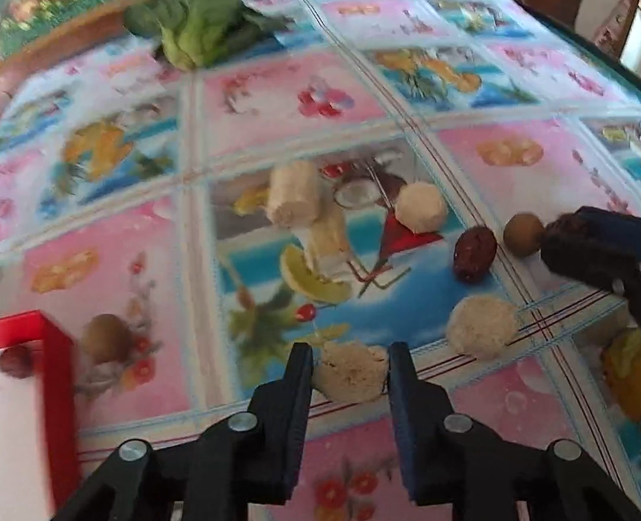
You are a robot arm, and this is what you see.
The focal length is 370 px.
Find the distance between pixel (53, 120) and the camera. I need it in millimetres.
295
Which of these two is further from the camera: pixel (304, 331), pixel (434, 394)?
pixel (304, 331)
Please tell me the depth of pixel (602, 211) as seen from the camera. I need it in millimetres.
124
Does the camera see pixel (139, 279) from a shorter distance than pixel (614, 135)?
yes
Please tell me the depth of pixel (244, 148) as seen from the camera. I need it in millimetres.
222
What distance is there between pixel (139, 279) and pixel (602, 211) (millimetres)?
224
Quick check: how far is pixel (53, 120) from pixel (244, 148) (millimetres)?
265
How far do you reckon pixel (304, 331) is from pixel (614, 135) (millimetres)?
300
